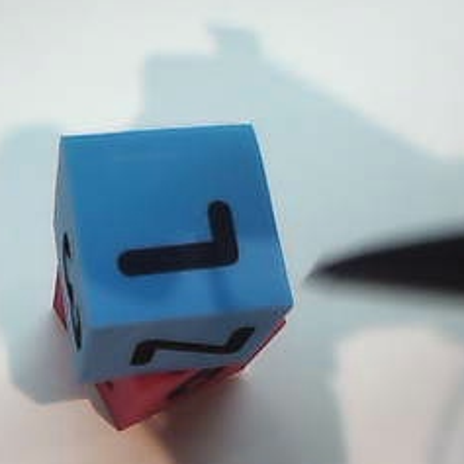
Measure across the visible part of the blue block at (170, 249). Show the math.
Physical span ≈ 6.7 cm
Edge pixels: (156, 130), (185, 369)
Span in pixels = √((185 - 156)² + (369 - 130)²) = 241 px
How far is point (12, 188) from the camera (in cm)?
32.5
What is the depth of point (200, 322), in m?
0.215
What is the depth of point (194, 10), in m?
0.367
